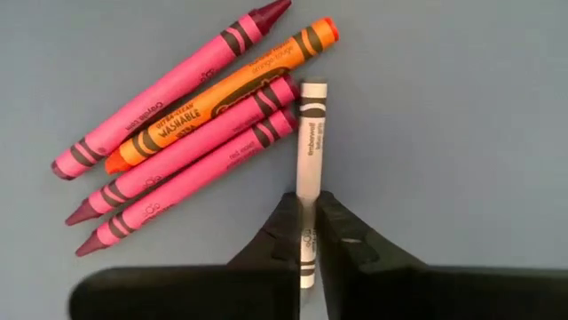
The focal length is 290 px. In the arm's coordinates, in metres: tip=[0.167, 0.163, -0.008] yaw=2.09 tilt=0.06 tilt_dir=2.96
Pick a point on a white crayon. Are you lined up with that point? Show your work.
White crayon: at (310, 152)
Going straight down, the gripper lands at: (310, 207)
Error right in the picture: about -0.001 m
Error up in the picture: about 0.024 m
Picture right, in the arm's axes = (cos(yaw), sin(yaw)) = (cos(2.09), sin(2.09)) = (-0.496, 0.868)
Picture up, in the arm's axes = (-sin(yaw), cos(yaw)) = (-0.868, -0.496)
Move = error right * picture right + error up * picture up = -0.001 * (-0.496, 0.868) + 0.024 * (-0.868, -0.496) = (-0.020, -0.013) m
Goal = tip + move = (0.167, 0.163) + (-0.020, -0.013) = (0.147, 0.150) m
Length of the move = sqrt((-0.020)^2 + (-0.013)^2) = 0.024 m
Lined up (within 0.02 m)? 0.024 >= 0.02, so no
